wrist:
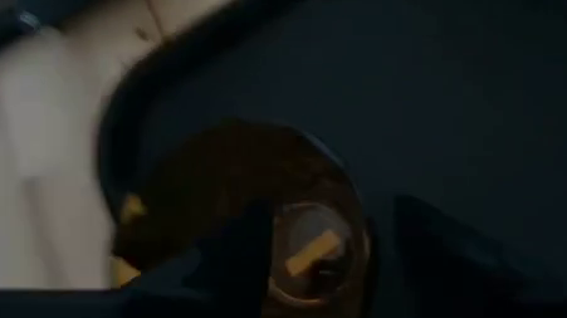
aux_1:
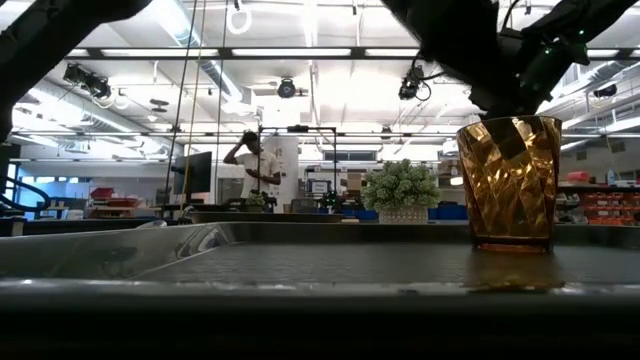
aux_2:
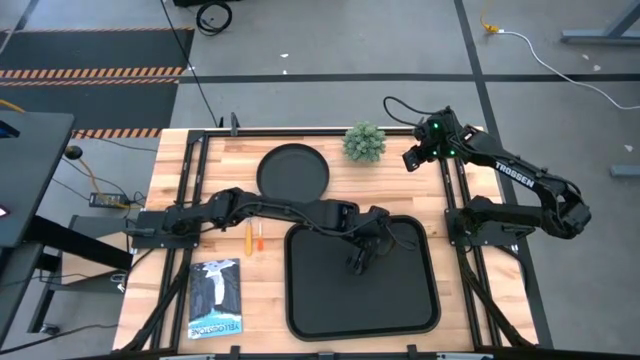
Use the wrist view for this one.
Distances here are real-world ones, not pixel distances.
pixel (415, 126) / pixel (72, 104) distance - 0.25m
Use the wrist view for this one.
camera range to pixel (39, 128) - 0.31m
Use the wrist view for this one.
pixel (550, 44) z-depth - 0.22m
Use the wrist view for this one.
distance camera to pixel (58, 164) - 0.30m
